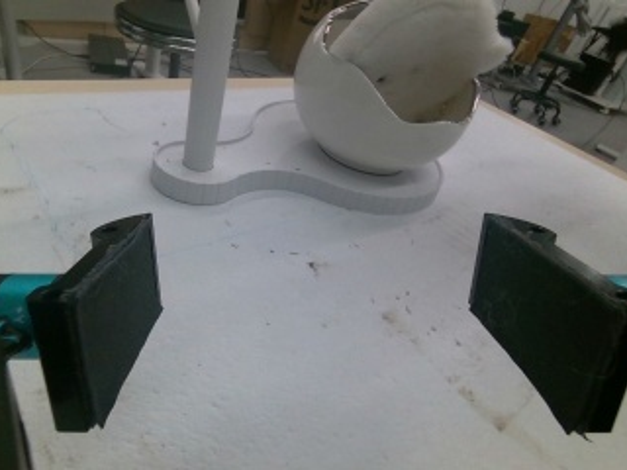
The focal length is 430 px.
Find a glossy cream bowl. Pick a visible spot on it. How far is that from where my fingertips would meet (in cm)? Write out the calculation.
Where the fingertips would meet: at (314, 263), depth ≈ 11.4 cm
Glossy cream bowl: at (375, 141), depth ≈ 29.1 cm
Ahead = object depth - fingertip depth = 29.1 - 11.4 = 17.7 cm
Right of the fingertips ≈ 5.6 cm
Down from the fingertips ≈ -7.1 cm
Total distance = sqrt(ahead^2 + right^2 + down^2) = sqrt(17.7^2 + 5.6^2 + (-7.1)^2) = 19.9 cm
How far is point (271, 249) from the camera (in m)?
0.253
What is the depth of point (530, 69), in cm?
368.1
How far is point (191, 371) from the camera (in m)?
0.178
